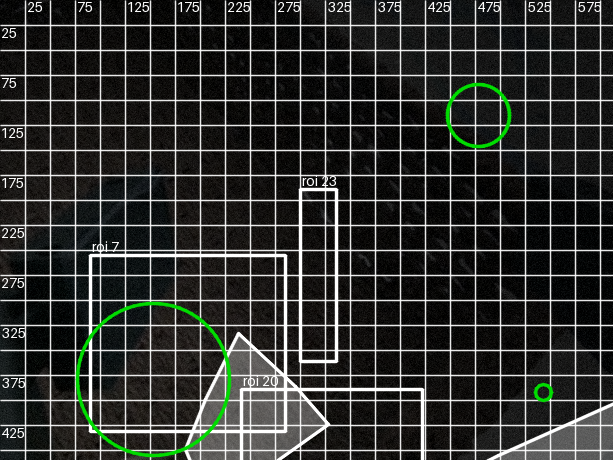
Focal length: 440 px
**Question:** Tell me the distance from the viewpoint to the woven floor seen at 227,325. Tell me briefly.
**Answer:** 223 mm, roughly.

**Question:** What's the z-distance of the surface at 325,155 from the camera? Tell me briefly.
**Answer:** The camera is 218 mm from the surface at 325,155.

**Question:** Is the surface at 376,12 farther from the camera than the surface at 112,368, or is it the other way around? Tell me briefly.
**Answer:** It's the surface at 376,12.

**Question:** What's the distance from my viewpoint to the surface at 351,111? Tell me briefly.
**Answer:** Close to 181 mm.

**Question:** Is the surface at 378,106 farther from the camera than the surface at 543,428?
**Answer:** no

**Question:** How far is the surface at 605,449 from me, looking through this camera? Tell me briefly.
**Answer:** Depth: 205 mm.

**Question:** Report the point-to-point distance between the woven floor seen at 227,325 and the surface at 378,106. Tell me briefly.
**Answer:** 130 mm

